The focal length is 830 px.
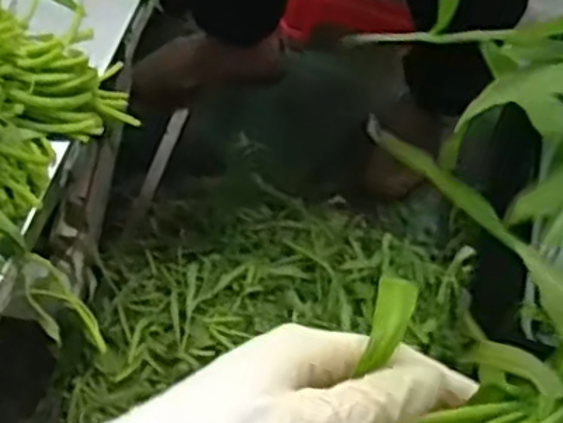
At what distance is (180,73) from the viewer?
147.1 cm

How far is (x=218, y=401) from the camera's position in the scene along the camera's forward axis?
302mm

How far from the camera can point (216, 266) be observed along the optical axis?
1129mm

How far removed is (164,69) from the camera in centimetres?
146.1

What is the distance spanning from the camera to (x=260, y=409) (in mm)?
289

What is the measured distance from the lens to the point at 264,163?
1.558 metres

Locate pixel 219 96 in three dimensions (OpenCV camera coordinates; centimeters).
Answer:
(-11.9, -20.7, 150.1)

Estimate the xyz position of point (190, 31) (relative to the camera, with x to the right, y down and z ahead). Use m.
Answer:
(-0.163, -0.308, 1.421)

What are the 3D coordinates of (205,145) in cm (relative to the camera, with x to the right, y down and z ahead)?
(-15.0, -12.4, 156.1)

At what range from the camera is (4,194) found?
24.02 inches

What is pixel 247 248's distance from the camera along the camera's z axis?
114.3 cm

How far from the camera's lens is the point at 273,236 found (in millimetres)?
1159
